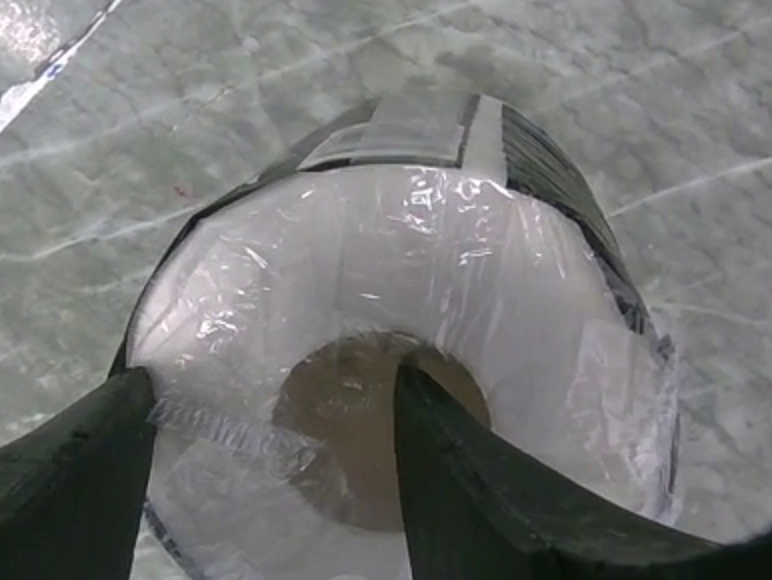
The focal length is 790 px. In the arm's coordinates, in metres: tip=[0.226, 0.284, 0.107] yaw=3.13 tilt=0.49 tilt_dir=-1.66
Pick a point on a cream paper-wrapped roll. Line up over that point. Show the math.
Cream paper-wrapped roll: pixel (425, 229)
Going straight down, the gripper lands at: (271, 387)
Gap right in the picture: about 0.026 m
Gap up in the picture: about 0.034 m
Picture right, in the arm's axes = (cos(yaw), sin(yaw)) = (cos(3.13), sin(3.13)) = (-1.000, 0.012)
Picture up, in the arm's axes = (-sin(yaw), cos(yaw)) = (-0.012, -1.000)
Move = gap right * picture right + gap up * picture up = 0.026 * (-1.000, 0.012) + 0.034 * (-0.012, -1.000) = (-0.026, -0.034) m
New position = tip + move = (0.226, 0.284) + (-0.026, -0.034) = (0.200, 0.250) m
Length of the move = sqrt((-0.026)^2 + (-0.034)^2) = 0.043 m
Already lined up (within 0.02 m)? 0.043 >= 0.02, so no
